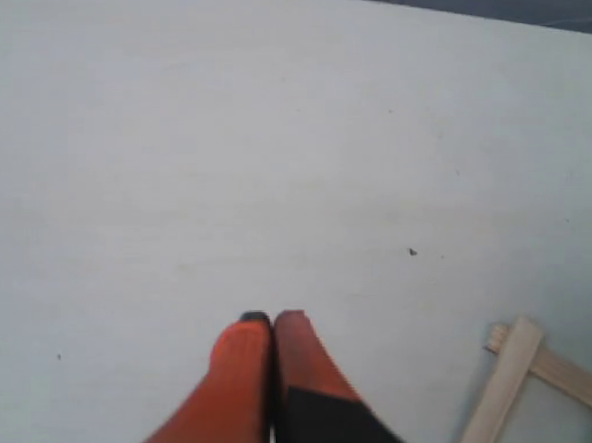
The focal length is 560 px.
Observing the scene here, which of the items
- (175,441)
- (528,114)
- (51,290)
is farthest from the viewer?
(528,114)

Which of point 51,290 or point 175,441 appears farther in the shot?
point 51,290

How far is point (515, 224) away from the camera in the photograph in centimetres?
41.5

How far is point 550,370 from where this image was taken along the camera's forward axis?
1.250ft

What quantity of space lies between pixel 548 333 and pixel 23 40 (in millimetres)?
392

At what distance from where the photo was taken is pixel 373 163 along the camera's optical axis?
0.40 meters

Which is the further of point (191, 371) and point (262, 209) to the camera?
point (262, 209)

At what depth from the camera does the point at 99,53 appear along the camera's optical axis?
14.22 inches

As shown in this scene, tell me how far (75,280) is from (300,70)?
20.9 cm

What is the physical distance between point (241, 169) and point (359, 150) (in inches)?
3.39

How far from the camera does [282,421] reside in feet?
0.31

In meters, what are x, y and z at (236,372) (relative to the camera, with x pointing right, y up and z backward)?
(-0.009, -0.024, -0.090)

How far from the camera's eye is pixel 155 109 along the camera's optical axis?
1.185ft

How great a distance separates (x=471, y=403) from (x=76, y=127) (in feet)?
0.98

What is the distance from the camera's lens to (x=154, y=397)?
1.024 feet

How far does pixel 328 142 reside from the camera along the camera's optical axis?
391mm

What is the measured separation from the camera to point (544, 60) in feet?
1.55

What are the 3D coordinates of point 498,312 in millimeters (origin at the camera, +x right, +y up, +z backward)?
(134, -60, -389)

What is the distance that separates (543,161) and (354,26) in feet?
0.57

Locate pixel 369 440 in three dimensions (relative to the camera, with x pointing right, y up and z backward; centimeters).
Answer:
(0.9, -2.8, -7.4)

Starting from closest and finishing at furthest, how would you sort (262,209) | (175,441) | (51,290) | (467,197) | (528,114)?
(175,441)
(51,290)
(262,209)
(467,197)
(528,114)

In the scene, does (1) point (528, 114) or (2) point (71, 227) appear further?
(1) point (528, 114)

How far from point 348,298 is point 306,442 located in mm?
292
